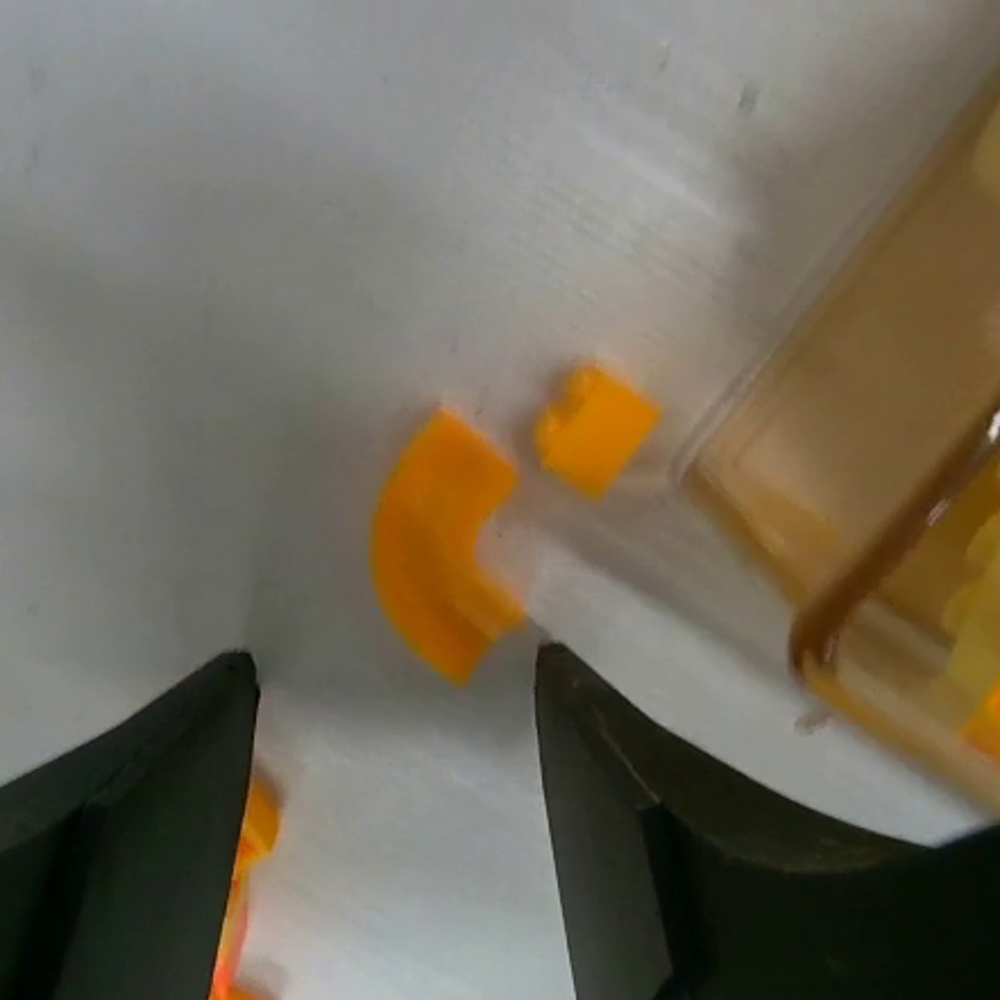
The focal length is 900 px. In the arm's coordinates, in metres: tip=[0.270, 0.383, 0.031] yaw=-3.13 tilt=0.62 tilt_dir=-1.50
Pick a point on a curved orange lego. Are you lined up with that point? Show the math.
Curved orange lego: pixel (454, 477)
Going straight down, the gripper lands at: (396, 660)
Gap right in the picture ≈ 0.010 m
Gap up in the picture ≈ 0.033 m
Picture right, in the arm's axes = (cos(yaw), sin(yaw)) = (cos(-3.13), sin(-3.13)) = (-1.000, -0.012)
Picture up, in the arm's axes = (-sin(yaw), cos(yaw)) = (0.012, -1.000)
Move = gap right * picture right + gap up * picture up = 0.010 * (-1.000, -0.012) + 0.033 * (0.012, -1.000) = (-0.010, -0.033) m
New position = tip + move = (0.270, 0.383) + (-0.010, -0.033) = (0.260, 0.350) m
Distance to move = sqrt((-0.010)^2 + (-0.033)^2) = 0.034 m
Lined up (within 0.02 m)? 0.034 >= 0.02, so no
